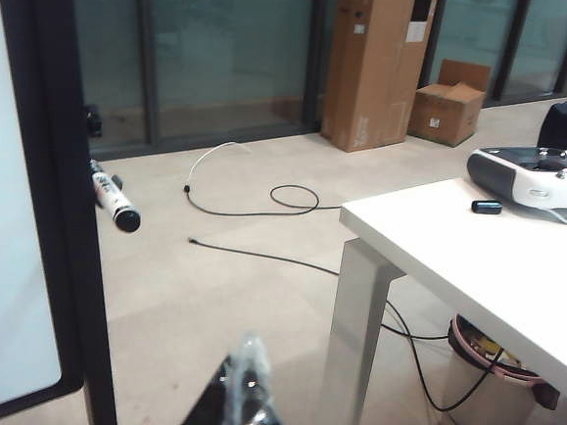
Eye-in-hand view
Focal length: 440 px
Would moving the gripper 40 centimetres in its pointing direction leave it still before the pen at (114, 200)? True or false?
false
Gripper needs to go left or right to reach the pen at (114, 200)?
left
